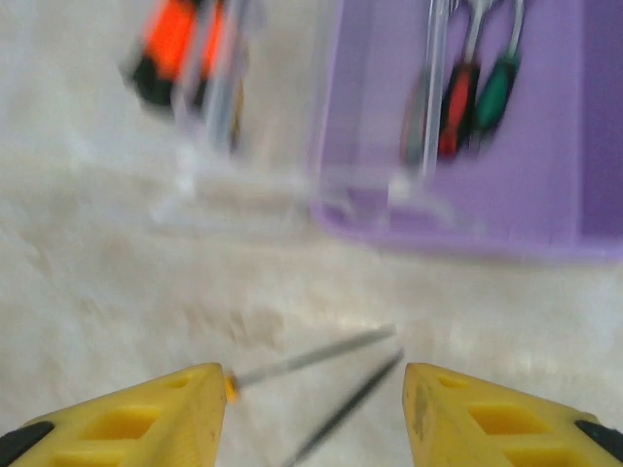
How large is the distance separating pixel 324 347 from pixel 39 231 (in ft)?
0.883

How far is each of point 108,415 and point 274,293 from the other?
0.196 m

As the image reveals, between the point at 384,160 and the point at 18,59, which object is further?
the point at 18,59

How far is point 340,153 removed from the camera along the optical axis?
0.893 ft

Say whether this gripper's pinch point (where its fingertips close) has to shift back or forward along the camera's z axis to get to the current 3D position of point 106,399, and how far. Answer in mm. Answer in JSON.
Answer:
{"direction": "back", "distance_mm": 22}

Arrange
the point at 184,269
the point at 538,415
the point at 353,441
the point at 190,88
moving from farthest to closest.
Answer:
the point at 184,269, the point at 353,441, the point at 190,88, the point at 538,415

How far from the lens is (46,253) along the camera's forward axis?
322 mm

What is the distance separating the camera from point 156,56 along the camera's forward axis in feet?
0.572

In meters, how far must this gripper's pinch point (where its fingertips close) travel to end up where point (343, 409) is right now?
0.161

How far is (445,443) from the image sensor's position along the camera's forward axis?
6.7 cm

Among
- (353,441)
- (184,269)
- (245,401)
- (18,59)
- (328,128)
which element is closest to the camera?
(328,128)

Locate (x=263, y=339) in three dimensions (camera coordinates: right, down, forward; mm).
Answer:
(-33, 69, 260)

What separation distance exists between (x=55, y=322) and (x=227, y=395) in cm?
16.4

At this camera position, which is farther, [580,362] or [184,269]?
[184,269]

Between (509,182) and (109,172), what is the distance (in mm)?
308

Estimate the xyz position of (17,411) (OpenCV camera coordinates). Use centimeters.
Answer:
(-23.2, 13.6, 29.8)

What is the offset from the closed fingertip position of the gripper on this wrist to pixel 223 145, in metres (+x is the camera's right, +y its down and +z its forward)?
(-0.038, -0.074, 0.068)

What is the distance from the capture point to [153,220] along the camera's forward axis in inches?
11.87

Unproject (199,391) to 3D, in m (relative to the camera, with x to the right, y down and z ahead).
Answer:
(-0.022, 0.030, 0.075)

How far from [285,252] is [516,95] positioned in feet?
0.604

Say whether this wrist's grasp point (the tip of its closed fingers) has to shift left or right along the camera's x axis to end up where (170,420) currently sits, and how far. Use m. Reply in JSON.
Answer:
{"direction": "left", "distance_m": 0.024}

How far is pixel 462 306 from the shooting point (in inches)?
9.16

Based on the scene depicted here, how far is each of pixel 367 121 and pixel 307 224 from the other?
8.4 cm

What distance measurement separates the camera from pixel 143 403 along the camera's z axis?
0.230 ft

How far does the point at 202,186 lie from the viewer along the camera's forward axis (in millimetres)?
296

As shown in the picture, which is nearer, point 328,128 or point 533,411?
point 533,411

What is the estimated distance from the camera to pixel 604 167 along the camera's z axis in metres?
0.206
